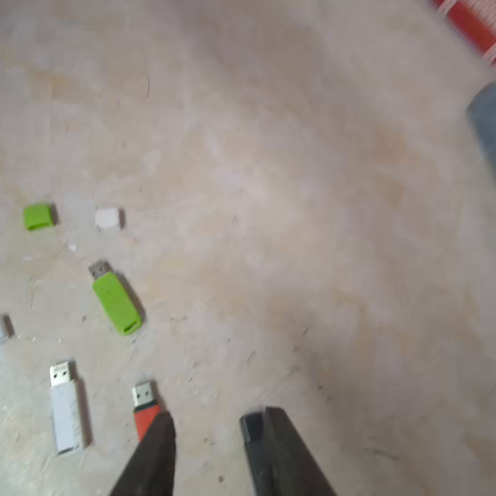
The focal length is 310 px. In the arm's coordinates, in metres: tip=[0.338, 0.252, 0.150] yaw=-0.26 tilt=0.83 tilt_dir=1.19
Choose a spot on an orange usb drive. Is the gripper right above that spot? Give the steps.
Orange usb drive: pixel (146, 403)
Going straight down, the gripper lands at: (192, 407)
Offset right in the image: about -0.032 m
Offset up in the image: about 0.002 m
Image right, in the arm's axes = (cos(yaw), sin(yaw)) = (cos(-0.26), sin(-0.26)) = (0.966, -0.257)
Image up, in the arm's axes = (-sin(yaw), cos(yaw)) = (0.257, 0.966)
Move = offset right * image right + offset up * image up = -0.032 * (0.966, -0.257) + 0.002 * (0.257, 0.966) = (-0.030, 0.010) m
Target = tip + move = (0.338, 0.252) + (-0.030, 0.010) = (0.308, 0.262) m
Length of the move = sqrt((-0.030)^2 + 0.010^2) = 0.032 m
Lined up (within 0.02 m)? 0.032 >= 0.02, so no
